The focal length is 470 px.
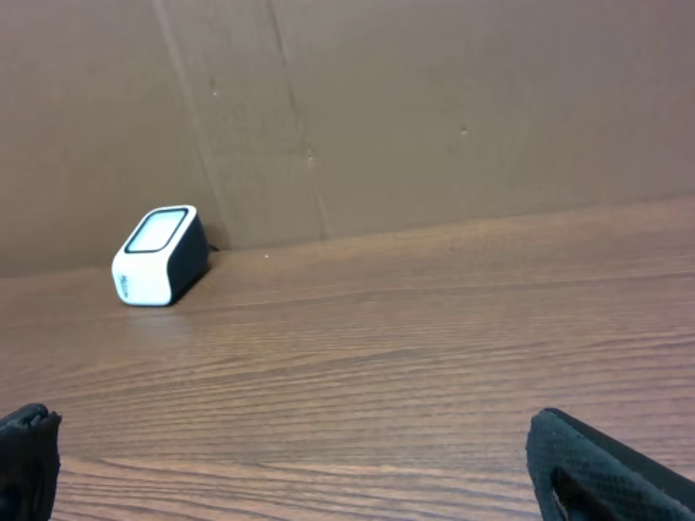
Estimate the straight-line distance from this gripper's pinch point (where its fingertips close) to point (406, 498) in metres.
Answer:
0.222

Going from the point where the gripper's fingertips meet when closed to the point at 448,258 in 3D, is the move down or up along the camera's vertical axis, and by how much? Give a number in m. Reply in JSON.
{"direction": "up", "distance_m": 0.037}

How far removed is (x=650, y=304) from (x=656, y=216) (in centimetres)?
17.7

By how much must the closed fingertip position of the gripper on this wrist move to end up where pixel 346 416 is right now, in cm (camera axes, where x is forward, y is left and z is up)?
(25.7, -0.8, -8.2)

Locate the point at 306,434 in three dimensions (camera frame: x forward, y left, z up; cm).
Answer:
(34.1, 3.1, -12.7)

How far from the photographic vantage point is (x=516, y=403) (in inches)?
13.21

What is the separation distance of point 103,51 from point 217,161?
204 millimetres

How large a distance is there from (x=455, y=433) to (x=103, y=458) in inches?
10.59

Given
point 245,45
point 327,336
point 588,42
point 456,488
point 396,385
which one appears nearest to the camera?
point 456,488

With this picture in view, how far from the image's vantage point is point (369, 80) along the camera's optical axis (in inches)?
21.80

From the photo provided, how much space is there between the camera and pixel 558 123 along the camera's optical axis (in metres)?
0.547

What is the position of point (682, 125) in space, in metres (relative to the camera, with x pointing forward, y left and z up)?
(0.532, -0.356, 0.145)

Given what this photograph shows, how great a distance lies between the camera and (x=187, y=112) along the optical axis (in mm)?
606

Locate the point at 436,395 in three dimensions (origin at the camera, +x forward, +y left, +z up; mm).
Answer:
(355, -65, -100)

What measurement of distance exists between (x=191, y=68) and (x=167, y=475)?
0.476 metres

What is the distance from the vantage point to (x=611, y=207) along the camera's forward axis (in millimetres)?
572

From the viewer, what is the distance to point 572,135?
552 mm

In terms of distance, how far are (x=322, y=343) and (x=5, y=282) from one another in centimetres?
66.1

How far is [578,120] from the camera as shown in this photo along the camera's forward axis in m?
0.543

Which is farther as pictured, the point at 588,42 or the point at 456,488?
the point at 588,42

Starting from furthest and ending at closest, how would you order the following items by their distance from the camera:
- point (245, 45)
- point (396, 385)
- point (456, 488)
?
point (245, 45) > point (396, 385) > point (456, 488)

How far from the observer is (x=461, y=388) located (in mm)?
357

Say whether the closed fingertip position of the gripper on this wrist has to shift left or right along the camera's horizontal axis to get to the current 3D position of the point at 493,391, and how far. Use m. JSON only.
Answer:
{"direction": "right", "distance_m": 0.113}

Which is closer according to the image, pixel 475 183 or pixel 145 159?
pixel 475 183

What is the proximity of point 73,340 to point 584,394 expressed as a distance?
52.5 cm

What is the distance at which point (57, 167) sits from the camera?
2.261 ft
